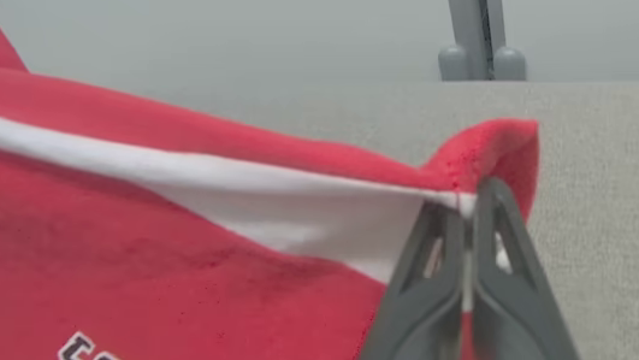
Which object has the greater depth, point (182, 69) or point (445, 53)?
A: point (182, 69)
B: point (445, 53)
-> A
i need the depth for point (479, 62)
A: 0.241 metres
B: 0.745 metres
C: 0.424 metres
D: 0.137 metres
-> B
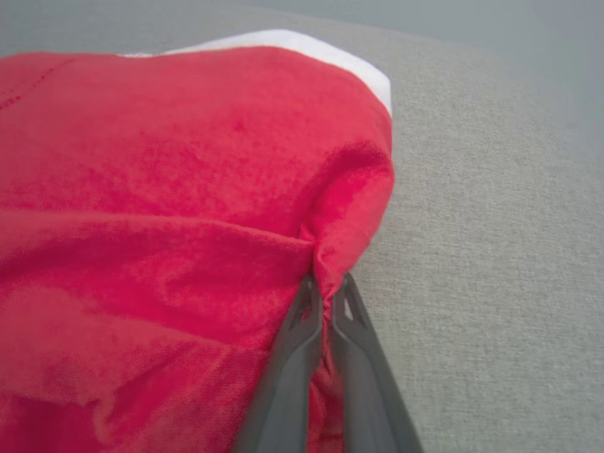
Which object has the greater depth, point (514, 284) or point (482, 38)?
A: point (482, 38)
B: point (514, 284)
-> A
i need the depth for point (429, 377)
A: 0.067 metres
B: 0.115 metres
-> B
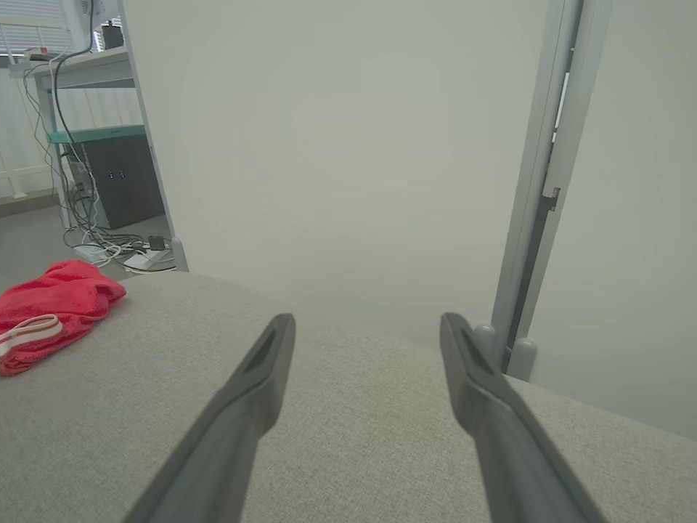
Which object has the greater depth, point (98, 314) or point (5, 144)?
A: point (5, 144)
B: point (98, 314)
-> A
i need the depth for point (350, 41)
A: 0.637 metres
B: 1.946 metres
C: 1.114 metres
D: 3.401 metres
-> A
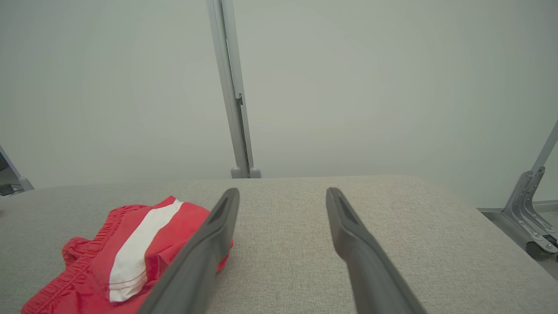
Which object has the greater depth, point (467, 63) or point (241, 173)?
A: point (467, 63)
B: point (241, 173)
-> B
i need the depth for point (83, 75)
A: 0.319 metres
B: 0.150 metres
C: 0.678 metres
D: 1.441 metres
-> C
